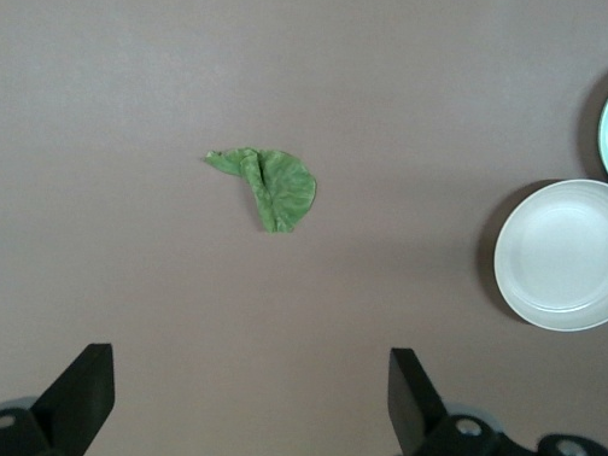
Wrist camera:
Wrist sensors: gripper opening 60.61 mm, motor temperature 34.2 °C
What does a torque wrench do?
It tightens a bolt or nut to a set torque.

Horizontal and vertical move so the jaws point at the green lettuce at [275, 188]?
2 millimeters to the right / 31 millimeters up.

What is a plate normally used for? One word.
Serving

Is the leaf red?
No, it's green.

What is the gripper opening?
The gripper opening is 60.61 mm.

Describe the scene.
A green, leafy item lies on a plain greyish-beige surface. A round white dish sits at the right, with the edge of another pale round item above it. Two black gripper fingers show at the bottom.

